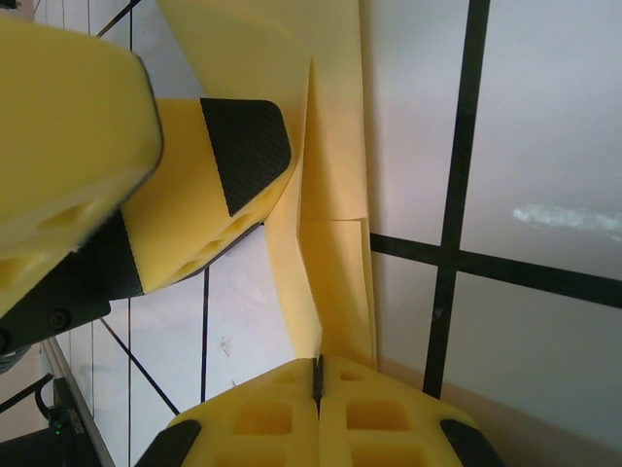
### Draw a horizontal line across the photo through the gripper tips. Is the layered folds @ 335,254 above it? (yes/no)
yes

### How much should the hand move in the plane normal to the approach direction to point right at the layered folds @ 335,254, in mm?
4 right and 27 up

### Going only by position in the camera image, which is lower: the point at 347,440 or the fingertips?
the point at 347,440

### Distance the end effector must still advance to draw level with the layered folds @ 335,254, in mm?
13

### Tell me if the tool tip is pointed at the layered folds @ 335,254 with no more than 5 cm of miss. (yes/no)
yes

